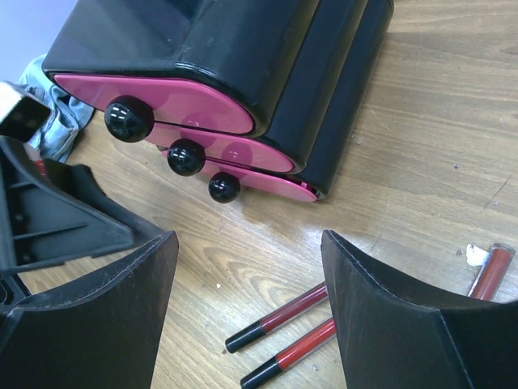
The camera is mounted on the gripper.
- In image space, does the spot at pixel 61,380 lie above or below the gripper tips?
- The spot at pixel 61,380 appears below the gripper tips in the picture.
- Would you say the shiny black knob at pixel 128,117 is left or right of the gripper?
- The shiny black knob at pixel 128,117? left.
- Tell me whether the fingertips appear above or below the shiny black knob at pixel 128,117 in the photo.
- The fingertips appear below the shiny black knob at pixel 128,117 in the photo.
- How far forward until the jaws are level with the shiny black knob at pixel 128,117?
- About 3.4 inches.
